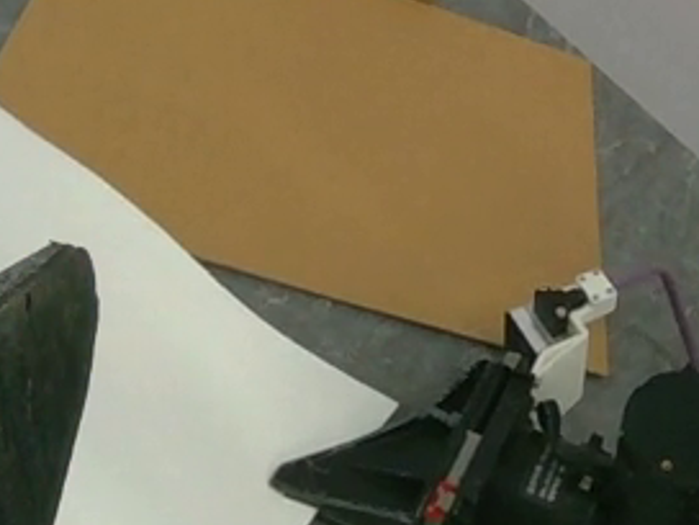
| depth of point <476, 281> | 27.2 inches. |
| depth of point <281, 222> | 26.4 inches. |
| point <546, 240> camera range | 28.9 inches. |
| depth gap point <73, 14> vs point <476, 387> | 6.6 inches. |
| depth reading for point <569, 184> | 30.5 inches. |
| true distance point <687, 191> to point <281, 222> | 13.0 inches. |
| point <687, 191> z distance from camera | 32.2 inches. |
